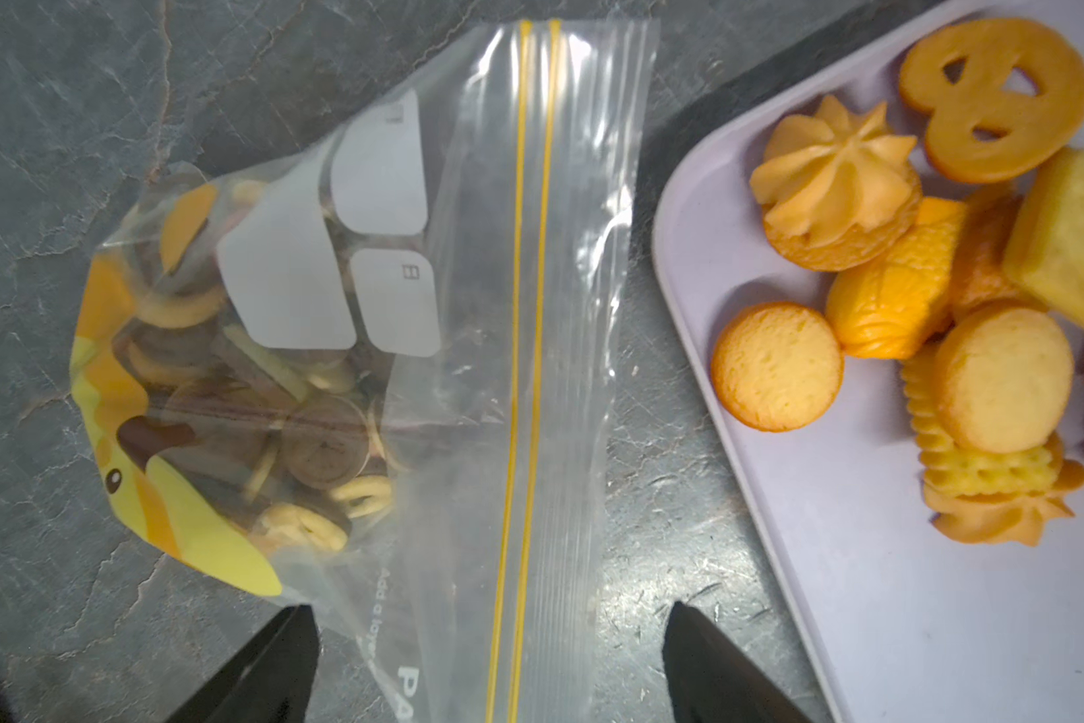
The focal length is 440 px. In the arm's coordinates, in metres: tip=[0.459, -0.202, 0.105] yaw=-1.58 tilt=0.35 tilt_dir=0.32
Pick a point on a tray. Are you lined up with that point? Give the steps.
Tray: pixel (961, 641)
Spot straight below the gripper: (510, 481)
Gap right in the image ≈ 0.172 m
Gap up in the image ≈ -0.053 m
Image right, in the arm's axes = (cos(yaw), sin(yaw)) = (cos(-1.58), sin(-1.58)) = (-0.009, -1.000)
Image up, in the arm's axes = (-sin(yaw), cos(yaw)) = (1.000, -0.009)
Move = gap right × image right + gap up × image up = 0.172 × (-0.009, -1.000) + (-0.053) × (1.000, -0.009) = (-0.055, -0.172) m
New position = tip + move = (0.459, -0.202) + (-0.055, -0.172) = (0.404, -0.374) m
Length of the move = √((-0.055)² + (-0.172)²) = 0.181 m
Lined up (within 0.02 m)? 0.181 ≥ 0.02, so no
